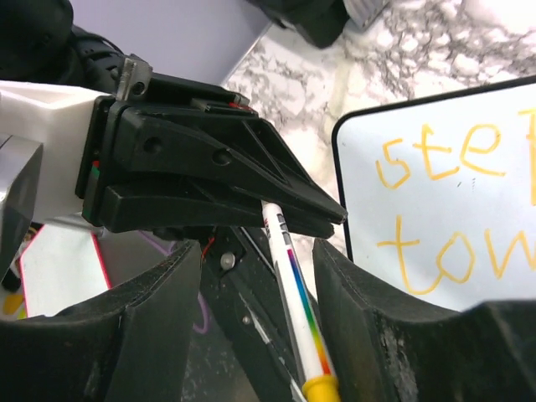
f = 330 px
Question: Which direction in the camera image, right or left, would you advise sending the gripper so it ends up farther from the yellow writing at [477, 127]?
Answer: left

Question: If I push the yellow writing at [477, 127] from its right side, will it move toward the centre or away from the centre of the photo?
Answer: toward the centre

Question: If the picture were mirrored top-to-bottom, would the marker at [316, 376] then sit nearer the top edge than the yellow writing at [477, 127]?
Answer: yes

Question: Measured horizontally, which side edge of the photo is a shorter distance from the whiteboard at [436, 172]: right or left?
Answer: right

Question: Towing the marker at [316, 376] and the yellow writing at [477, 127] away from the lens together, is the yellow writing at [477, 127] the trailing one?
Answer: no

